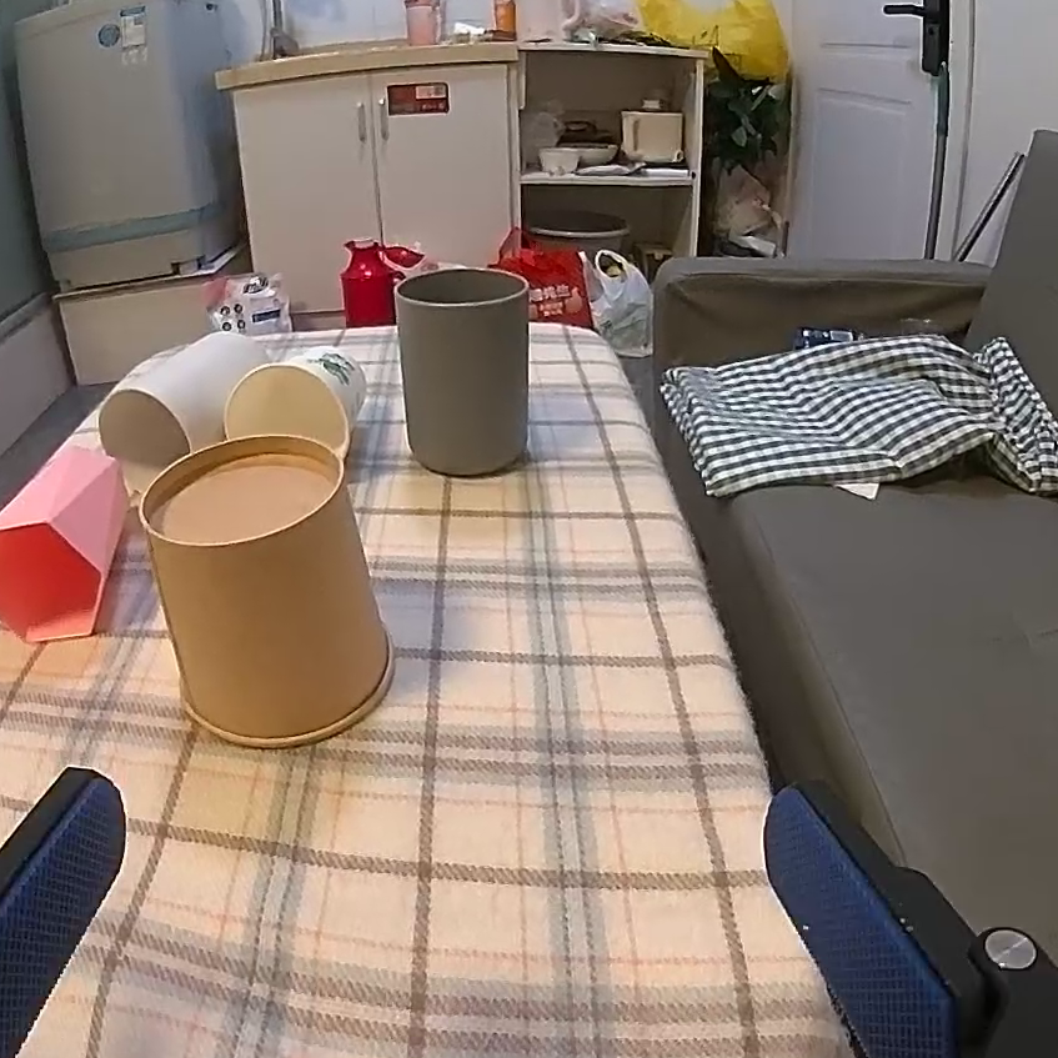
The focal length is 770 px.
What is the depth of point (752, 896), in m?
0.21
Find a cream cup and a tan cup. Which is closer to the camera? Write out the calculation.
Cream cup: pixel (294, 406), depth ≈ 40.9 cm
Tan cup: pixel (269, 587), depth ≈ 24.3 cm
Comparison: 24.3 < 40.9
Answer: tan cup
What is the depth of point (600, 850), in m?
0.23
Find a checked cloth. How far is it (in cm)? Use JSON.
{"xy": [862, 412], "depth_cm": 82.6}
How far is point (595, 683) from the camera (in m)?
0.29
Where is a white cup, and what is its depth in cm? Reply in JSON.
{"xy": [169, 406], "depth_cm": 38.8}
